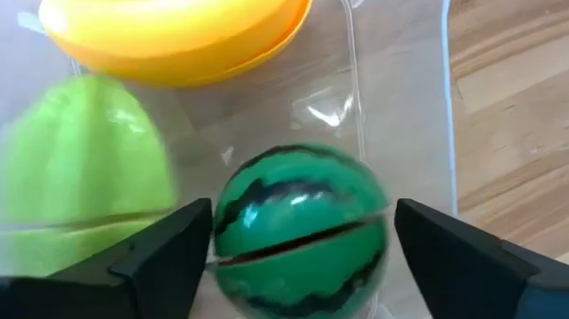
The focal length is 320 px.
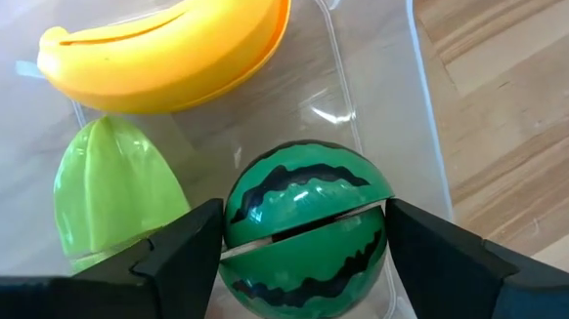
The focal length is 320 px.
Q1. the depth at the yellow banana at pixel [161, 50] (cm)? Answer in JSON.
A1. {"result_cm": 10}

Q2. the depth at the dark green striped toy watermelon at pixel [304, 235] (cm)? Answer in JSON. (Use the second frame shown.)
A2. {"result_cm": 9}

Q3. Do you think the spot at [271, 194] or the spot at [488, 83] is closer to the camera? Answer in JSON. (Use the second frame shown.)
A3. {"result": "spot at [271, 194]"}

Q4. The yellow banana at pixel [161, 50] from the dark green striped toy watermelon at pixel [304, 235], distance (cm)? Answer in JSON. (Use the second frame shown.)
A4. {"result_cm": 7}

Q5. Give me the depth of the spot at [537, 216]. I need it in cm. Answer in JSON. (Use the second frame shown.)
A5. {"result_cm": 16}

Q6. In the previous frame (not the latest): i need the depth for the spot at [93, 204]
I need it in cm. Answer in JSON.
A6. {"result_cm": 9}

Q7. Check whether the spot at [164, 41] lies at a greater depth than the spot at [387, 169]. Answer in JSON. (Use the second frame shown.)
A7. {"result": false}

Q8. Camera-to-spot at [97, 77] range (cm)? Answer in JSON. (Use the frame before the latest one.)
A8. {"result_cm": 10}

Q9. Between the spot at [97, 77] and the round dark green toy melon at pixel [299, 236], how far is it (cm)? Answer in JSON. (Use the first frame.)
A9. {"result_cm": 8}

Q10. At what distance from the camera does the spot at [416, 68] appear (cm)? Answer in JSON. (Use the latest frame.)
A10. {"result_cm": 15}

